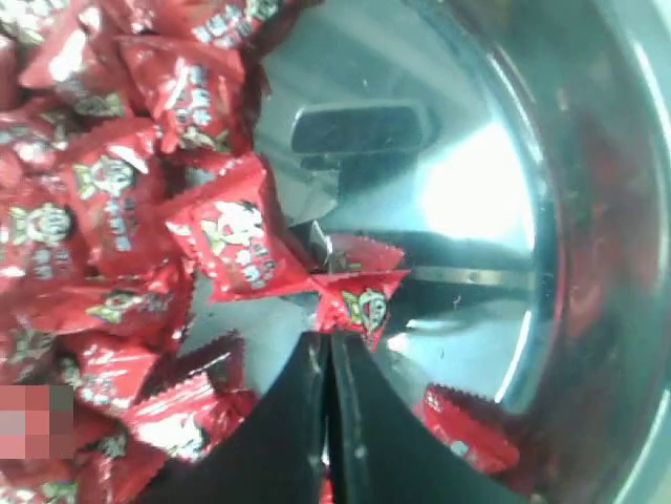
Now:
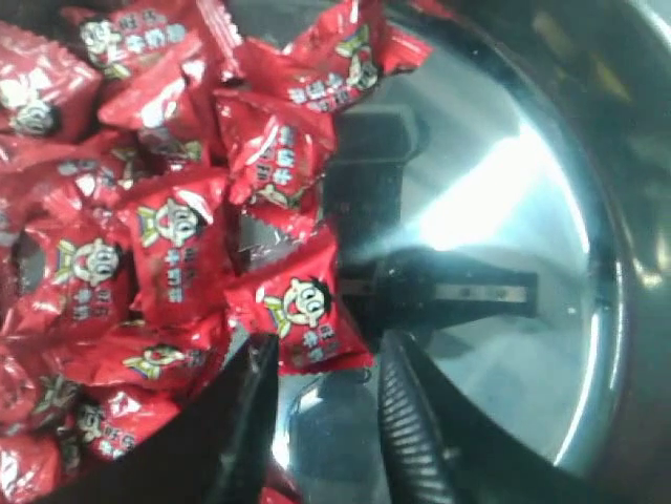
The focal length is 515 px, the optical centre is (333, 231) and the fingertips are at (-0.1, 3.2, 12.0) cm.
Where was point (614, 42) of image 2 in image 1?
out of view
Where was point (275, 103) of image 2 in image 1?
[178, 43]
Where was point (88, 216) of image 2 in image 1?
[38, 184]
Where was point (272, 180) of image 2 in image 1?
[192, 121]
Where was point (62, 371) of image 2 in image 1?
[31, 324]
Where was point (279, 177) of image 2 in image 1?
[199, 118]
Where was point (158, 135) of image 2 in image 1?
[72, 90]
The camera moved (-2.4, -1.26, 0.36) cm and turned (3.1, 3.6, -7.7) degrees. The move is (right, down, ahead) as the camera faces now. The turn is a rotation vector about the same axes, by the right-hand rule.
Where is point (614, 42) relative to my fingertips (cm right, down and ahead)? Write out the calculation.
Same point in image 1: out of view, so can't triangulate
Depth by eye ≈ 10.3 cm
Right of the camera = (x − centre x) × depth ÷ focal length = (614 − 333) × 10.3 ÷ 515 = 5.6 cm
Down from the camera = (y − centre y) × depth ÷ focal length = (42 − 231) × 10.3 ÷ 515 = -3.8 cm
Offset = (right, down, depth) − fingertips = (5.6, -3.8, 10.3) − (-0.1, 3.2, 12.0) = (5.7, -7.0, -1.7) cm
Would the fingertips close on that exact spot? no
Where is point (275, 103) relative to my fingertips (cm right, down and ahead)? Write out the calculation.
Same point in image 1: (178, 43)
Lens distortion: small
Corrected for the turn = (178, 43) rotated by (-3.1, -3.6, 7.7) degrees = (170, 50)
Disparity in x = 170 − 275 = -105 px
Pixels from centre = 170 − 333 = -163 px
Depth = (focal length × move right − pixels from centre × move ahead) ÷ disparity = (515 × (-2.4) − (-163) × 0.36) ÷ (-105) = (-1236 − (-58.68)) ÷ (-105) = -1177.32 ÷ (-105) = 11.2 cm
Right of the camera = (x − centre x) × depth ÷ focal length = (275 − 333) × 11.2 ÷ 515 = -1.3 cm
Down from the camera = (y − centre y) × depth ÷ focal length = (103 − 231) × 11.2 ÷ 515 = -2.8 cm
Offset = (right, down, depth) − fingertips = (-1.3, -2.8, 11.2) − (-0.1, 3.2, 12.0) = (-1.2, -6.0, -0.8) cm
Would the fingertips close on that exact spot? no
